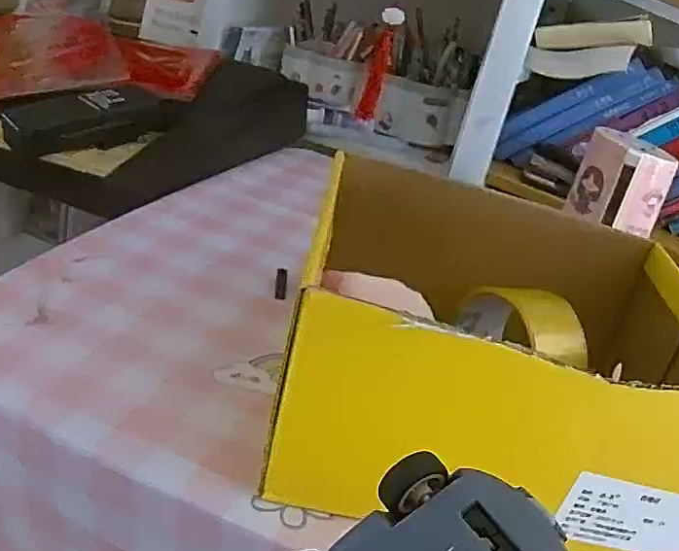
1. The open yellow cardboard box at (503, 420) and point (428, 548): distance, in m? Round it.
approx 0.21 m
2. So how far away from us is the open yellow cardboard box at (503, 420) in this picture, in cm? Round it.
The camera is 32 cm from the open yellow cardboard box at (503, 420).
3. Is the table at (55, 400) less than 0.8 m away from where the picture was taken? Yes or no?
yes
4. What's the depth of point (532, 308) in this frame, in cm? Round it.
About 43 cm.
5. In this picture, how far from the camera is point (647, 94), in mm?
Point (647, 94) sits about 834 mm away.
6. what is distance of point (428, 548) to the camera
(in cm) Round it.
It's about 12 cm away.
